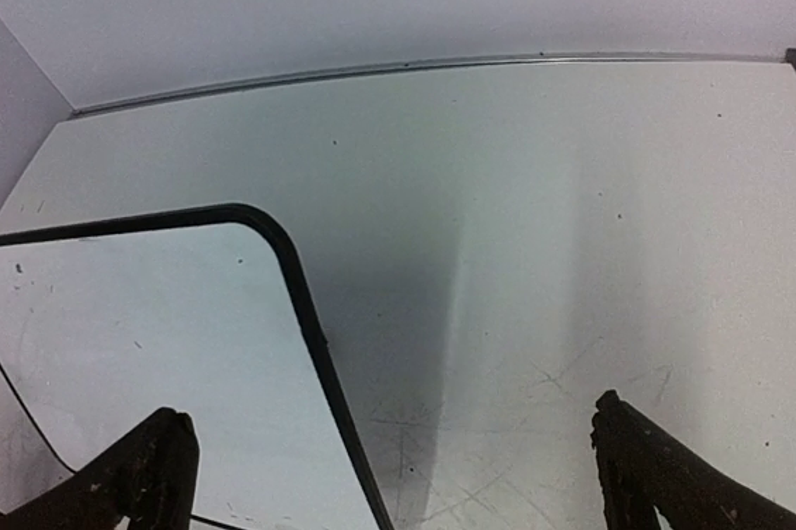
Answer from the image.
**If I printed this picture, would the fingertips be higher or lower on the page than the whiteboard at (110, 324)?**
Lower

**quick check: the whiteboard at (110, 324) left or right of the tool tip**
Left

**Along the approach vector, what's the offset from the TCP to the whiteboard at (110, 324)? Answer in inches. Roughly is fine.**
4 inches

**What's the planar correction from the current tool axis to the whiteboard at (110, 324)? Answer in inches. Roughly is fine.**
Left: 5 inches; down: 2 inches

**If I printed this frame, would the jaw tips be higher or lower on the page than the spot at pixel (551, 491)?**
Higher

